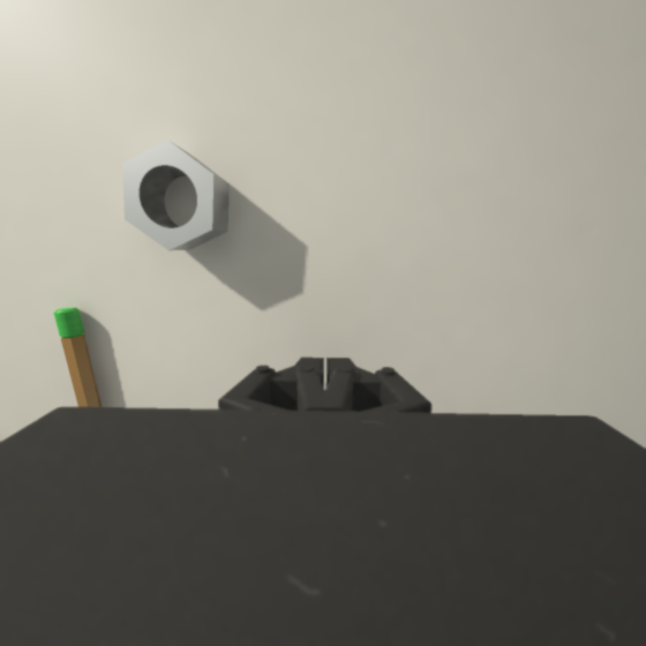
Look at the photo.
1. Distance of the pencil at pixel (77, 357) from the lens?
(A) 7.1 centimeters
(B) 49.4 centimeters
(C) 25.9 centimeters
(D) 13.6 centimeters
(D)
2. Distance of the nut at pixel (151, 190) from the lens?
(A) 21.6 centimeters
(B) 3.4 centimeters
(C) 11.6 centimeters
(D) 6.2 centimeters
(C)
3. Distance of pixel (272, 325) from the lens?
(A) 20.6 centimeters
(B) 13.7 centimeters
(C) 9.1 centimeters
(B)
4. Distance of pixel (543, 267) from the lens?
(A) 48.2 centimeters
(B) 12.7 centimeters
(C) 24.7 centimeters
(B)
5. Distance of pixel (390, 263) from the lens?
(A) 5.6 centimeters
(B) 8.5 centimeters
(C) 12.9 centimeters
(C)
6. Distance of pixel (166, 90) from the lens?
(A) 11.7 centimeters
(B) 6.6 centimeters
(A)
